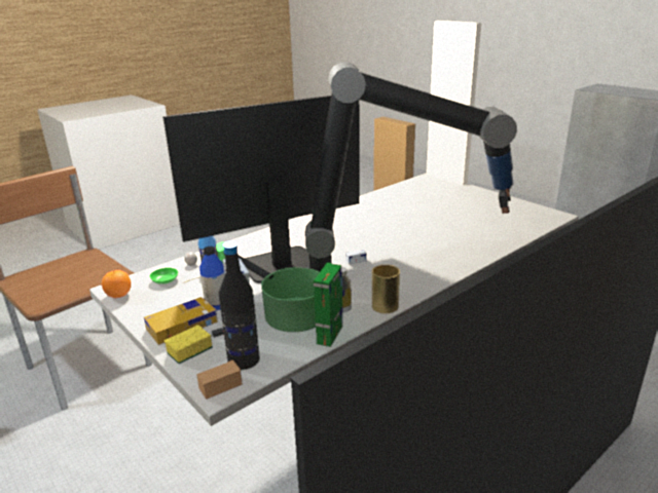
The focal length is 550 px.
(1) From where this photo was taken, how far away is the point at (286, 259)?
Solution: 169 cm
(2) Depth to the mug @ (386, 289), please.
Solution: 142 cm
(3) I'm trying to tell which is farther from the camera, the point at (239, 318) or the bowl @ (163, 275).
Solution: the bowl @ (163, 275)
(4) What distance separates the box @ (356, 257) from the camera?
Solution: 170 cm
(5) What's the range from the camera to the point at (390, 394)?
Solution: 92 cm
(6) Taking 300 cm as the threshold, is the point at (263, 253) beyond it from the camera? Return a boolean.
Solution: false
(7) Is the point at (30, 203) nearer to the point the photo was taken from than the point at (567, 413)? Return a boolean.
Solution: false
(8) What's the as-the-crow-flies distance from the box @ (356, 257) to the mug @ (386, 289)?
Solution: 30 cm
